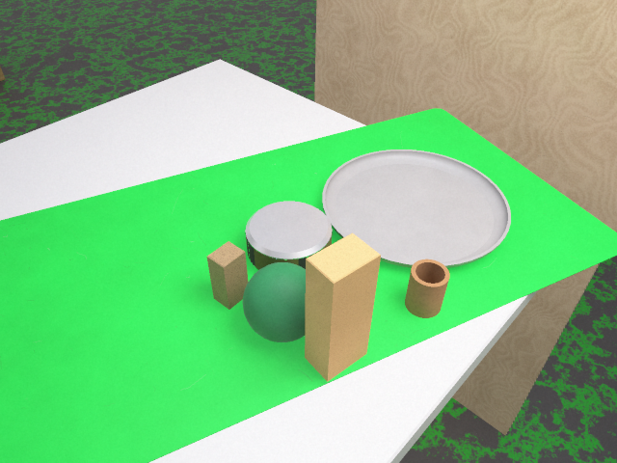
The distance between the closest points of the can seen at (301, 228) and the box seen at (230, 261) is 0.025 m.
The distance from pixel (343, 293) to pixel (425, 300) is 0.125 m.
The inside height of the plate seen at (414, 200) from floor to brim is 0.011 m.
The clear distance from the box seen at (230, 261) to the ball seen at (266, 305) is 0.017 m.
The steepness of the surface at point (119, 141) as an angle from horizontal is 0 degrees.
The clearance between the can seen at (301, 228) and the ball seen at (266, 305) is 0.021 m.
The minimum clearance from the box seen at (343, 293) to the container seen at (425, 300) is 0.062 m.
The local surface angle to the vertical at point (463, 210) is 90 degrees.
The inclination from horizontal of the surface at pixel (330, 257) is 0 degrees.
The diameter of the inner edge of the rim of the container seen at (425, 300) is 0.026 m.
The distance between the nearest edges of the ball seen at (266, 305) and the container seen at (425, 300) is 0.081 m.
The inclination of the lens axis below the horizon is 42 degrees.
